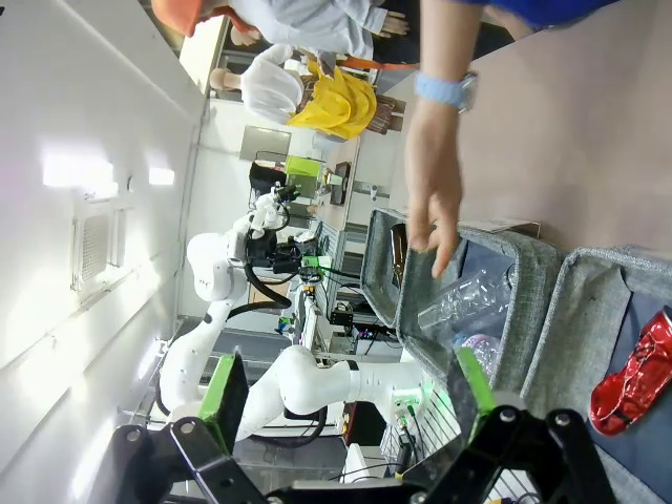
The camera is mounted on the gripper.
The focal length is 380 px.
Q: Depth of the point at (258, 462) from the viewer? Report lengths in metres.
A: The camera is 3.071m from the point at (258, 462).
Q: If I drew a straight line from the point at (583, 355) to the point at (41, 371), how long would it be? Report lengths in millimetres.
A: Somewhere around 2933mm.
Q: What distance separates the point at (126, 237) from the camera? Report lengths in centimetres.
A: The camera is 352.0cm from the point at (126, 237).
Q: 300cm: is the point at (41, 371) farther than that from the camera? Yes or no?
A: No
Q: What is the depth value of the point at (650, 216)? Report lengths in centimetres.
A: 28.6cm.
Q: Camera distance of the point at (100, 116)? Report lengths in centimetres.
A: 247.5cm.
